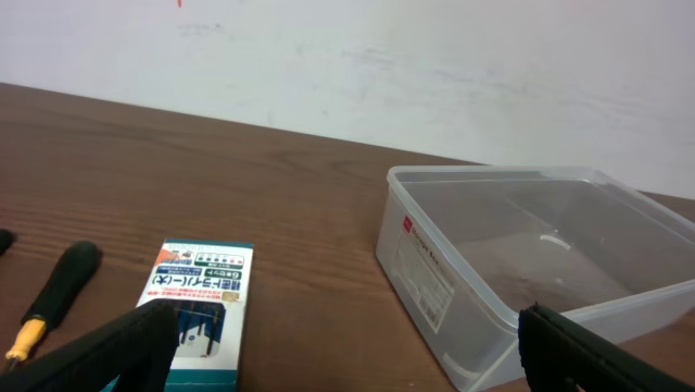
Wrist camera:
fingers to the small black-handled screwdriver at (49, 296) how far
266 mm in a straight line.
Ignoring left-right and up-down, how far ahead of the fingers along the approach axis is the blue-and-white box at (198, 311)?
120 mm.
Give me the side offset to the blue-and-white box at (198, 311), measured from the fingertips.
Just about 109 mm to the left.
